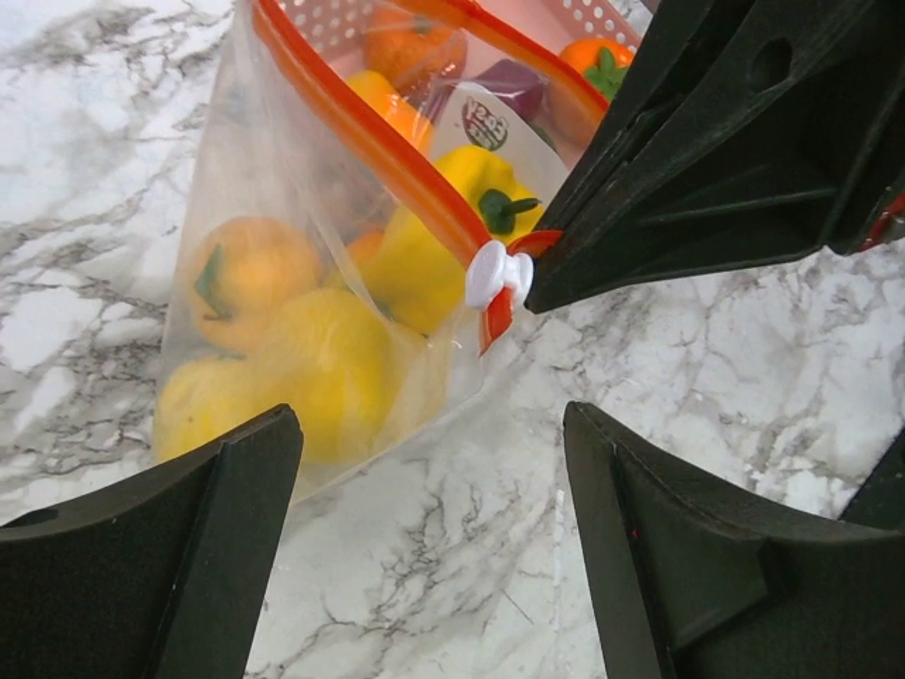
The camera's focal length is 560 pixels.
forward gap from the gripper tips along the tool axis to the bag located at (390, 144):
4cm.
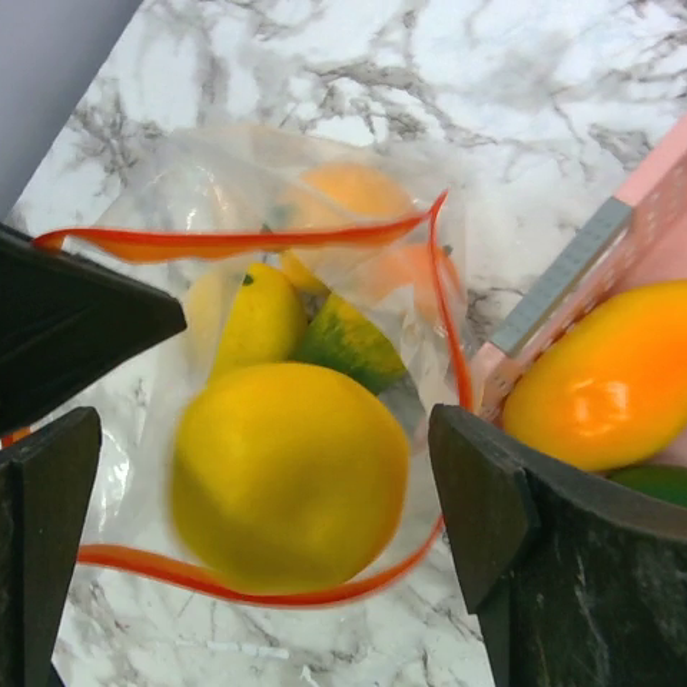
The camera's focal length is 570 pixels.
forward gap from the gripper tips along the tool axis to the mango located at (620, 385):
6cm.
